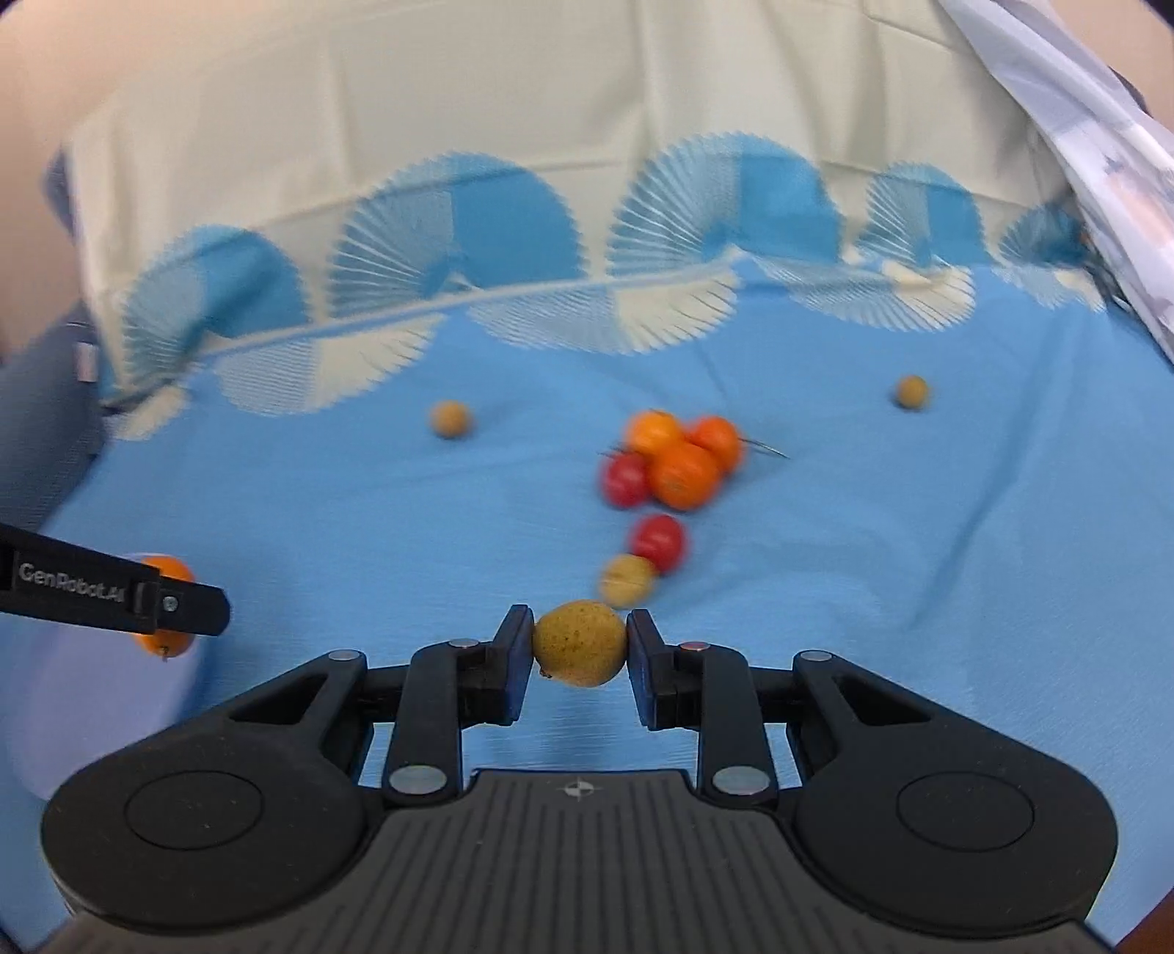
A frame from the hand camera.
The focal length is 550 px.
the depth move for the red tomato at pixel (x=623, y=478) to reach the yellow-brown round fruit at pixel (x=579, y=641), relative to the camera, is closer
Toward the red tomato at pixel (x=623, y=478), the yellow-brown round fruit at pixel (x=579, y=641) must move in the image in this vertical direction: up.
